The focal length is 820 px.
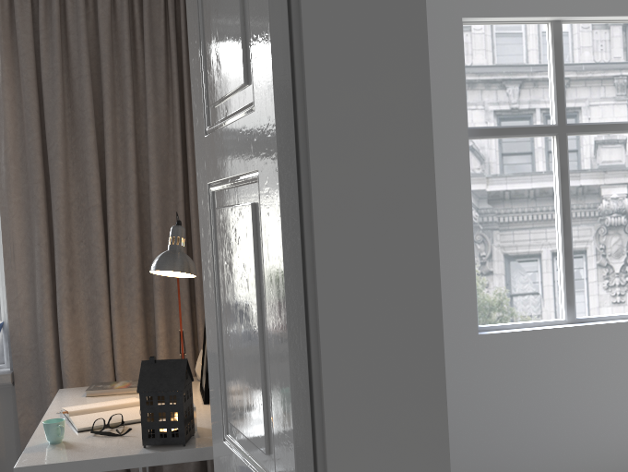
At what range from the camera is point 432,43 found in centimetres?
384

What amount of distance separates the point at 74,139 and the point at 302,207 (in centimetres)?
227

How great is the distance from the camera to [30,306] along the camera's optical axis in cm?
342

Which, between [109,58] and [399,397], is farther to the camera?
[109,58]

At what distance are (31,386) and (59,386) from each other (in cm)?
13

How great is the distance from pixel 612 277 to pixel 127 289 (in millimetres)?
5547

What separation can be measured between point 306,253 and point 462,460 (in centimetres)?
276

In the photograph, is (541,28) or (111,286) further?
(541,28)

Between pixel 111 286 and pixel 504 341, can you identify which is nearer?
pixel 111 286

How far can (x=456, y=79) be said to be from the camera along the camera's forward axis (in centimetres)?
387

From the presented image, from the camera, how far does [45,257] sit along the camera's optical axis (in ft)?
11.1

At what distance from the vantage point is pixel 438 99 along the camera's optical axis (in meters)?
3.85

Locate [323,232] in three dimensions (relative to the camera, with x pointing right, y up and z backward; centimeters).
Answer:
(2, 1, -141)

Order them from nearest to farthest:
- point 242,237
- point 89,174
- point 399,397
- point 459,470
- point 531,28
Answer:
point 399,397 → point 242,237 → point 89,174 → point 459,470 → point 531,28

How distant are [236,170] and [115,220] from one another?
1908 mm

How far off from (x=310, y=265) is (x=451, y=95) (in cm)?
261

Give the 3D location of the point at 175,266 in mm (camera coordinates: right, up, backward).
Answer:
(-477, -105, -2821)

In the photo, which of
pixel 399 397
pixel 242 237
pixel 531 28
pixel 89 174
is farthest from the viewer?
pixel 531 28

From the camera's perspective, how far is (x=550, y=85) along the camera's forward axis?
13.4 feet

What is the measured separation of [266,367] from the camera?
62.1 inches

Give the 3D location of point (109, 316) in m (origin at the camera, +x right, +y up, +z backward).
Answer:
(-0.86, -0.34, -3.43)

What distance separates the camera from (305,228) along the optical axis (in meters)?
1.43

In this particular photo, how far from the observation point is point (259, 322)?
1583mm
